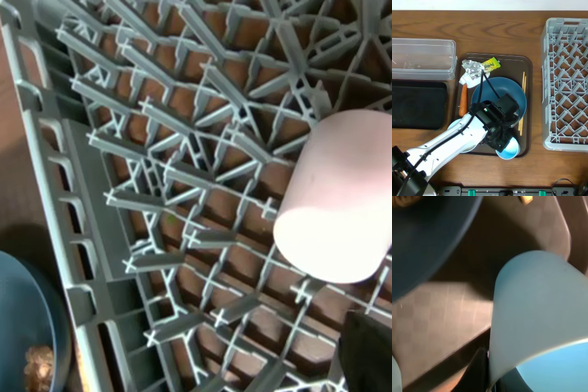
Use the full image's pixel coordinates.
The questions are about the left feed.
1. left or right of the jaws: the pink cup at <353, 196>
right
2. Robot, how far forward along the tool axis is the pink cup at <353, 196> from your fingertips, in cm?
11.0
